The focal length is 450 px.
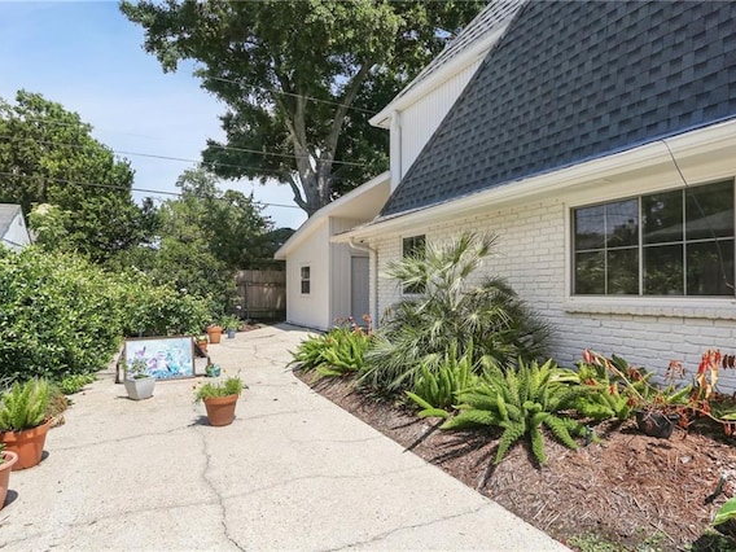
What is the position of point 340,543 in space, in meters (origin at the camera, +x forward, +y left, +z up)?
(2.74, 0.17, -1.65)

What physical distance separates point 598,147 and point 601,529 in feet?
12.9

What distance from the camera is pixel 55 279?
633cm

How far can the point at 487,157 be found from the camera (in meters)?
6.78

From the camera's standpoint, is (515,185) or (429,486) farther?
(515,185)

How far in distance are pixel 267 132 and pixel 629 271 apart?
2040 cm

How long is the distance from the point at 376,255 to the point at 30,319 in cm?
658

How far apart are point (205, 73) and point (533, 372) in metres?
20.7

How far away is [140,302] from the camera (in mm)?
9734

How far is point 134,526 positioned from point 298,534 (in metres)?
1.11

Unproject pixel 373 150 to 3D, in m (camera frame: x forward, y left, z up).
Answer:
(20.81, -0.29, 5.84)

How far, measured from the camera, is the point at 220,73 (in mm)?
20317

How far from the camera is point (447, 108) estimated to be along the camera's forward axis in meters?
9.59

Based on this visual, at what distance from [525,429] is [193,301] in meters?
8.52

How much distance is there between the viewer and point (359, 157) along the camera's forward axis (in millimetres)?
22194

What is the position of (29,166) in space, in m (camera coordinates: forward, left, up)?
(22.62, 17.02, 5.51)

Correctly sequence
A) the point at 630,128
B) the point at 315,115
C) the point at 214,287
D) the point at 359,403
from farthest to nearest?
the point at 315,115 > the point at 214,287 > the point at 359,403 > the point at 630,128

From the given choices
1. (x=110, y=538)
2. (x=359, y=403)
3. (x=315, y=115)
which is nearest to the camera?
(x=110, y=538)

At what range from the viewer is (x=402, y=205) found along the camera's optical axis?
8.98m

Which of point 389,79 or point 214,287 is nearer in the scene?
point 214,287

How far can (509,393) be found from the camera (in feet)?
13.1

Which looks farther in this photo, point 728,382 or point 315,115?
point 315,115

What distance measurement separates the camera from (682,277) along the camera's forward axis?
4.43 meters
